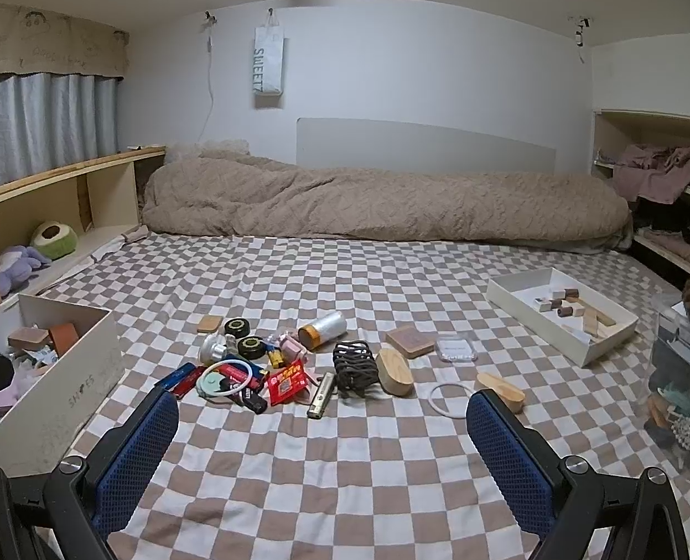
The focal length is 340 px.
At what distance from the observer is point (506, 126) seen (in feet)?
4.12

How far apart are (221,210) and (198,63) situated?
0.74 m

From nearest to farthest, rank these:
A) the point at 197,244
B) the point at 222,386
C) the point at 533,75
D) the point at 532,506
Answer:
the point at 532,506 → the point at 222,386 → the point at 197,244 → the point at 533,75

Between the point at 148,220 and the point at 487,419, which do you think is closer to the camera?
the point at 487,419

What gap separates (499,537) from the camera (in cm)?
25.0

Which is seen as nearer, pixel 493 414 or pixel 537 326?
pixel 493 414

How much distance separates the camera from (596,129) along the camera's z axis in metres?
1.20

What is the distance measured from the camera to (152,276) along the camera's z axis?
2.612 feet

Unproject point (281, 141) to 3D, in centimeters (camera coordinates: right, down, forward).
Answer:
(-25.4, -57.5, 132.0)

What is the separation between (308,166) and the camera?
4.459 ft

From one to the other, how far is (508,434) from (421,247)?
1021 millimetres

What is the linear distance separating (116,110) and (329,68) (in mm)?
1023

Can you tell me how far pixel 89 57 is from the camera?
2.916 feet

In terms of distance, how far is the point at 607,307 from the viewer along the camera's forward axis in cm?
66.2

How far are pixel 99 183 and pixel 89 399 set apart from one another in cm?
105.1

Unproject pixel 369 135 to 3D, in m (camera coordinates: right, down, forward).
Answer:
(0.104, -0.589, 1.303)

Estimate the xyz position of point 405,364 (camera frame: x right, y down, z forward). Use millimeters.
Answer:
(94, 130, 515)

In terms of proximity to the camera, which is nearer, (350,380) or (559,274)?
(350,380)

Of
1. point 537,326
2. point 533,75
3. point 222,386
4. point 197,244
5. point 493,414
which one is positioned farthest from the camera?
point 533,75

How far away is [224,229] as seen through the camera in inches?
43.48

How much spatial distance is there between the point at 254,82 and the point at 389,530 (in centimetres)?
138.6

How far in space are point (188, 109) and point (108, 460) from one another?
1.56 m

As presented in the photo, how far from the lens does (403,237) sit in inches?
43.76
